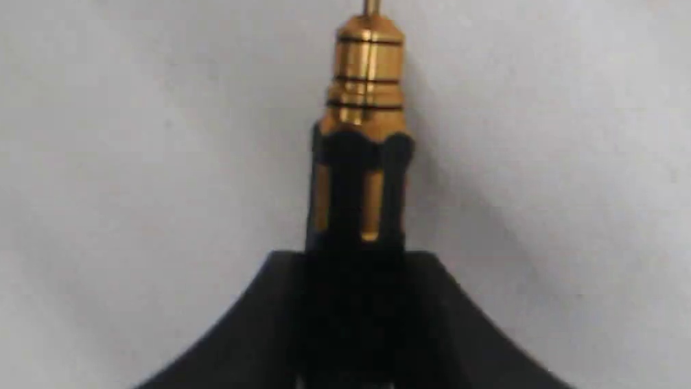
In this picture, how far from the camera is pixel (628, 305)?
Around 13.5 cm.
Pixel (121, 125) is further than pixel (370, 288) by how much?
Around 4.4 cm.
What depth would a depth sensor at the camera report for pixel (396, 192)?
Around 10.9 cm.
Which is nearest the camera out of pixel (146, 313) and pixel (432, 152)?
Pixel (432, 152).
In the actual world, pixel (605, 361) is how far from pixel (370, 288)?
Around 7.0 cm.
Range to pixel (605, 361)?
Around 14.0 cm.
